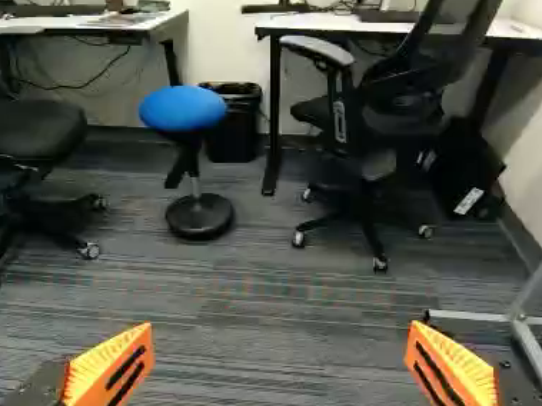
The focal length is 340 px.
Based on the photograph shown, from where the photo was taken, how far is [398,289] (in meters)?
1.31

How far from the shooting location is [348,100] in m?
1.15

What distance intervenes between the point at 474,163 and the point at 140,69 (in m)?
1.95

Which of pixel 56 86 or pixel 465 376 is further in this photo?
pixel 56 86

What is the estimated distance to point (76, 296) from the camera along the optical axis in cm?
127.0

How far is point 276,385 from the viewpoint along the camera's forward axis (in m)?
0.97

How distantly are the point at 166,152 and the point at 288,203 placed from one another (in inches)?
38.78

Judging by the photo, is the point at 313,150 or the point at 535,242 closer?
the point at 535,242

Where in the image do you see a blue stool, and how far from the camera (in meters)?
[183, 112], 1.264 meters

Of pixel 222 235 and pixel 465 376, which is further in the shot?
pixel 222 235

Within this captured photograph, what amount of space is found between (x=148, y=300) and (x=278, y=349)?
53.6cm

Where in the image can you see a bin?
(230, 125)

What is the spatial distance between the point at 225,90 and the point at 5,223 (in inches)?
53.05

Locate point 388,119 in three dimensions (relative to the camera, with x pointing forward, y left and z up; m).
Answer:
(1.211, -0.396, 0.276)

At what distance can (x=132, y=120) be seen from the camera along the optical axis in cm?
239.0

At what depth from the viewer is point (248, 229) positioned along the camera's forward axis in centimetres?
163.8

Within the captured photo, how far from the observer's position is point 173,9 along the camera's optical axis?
197.4 centimetres

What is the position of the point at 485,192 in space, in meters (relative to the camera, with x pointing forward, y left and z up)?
(1.637, -1.016, 0.045)

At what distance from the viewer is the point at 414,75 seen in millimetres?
1074
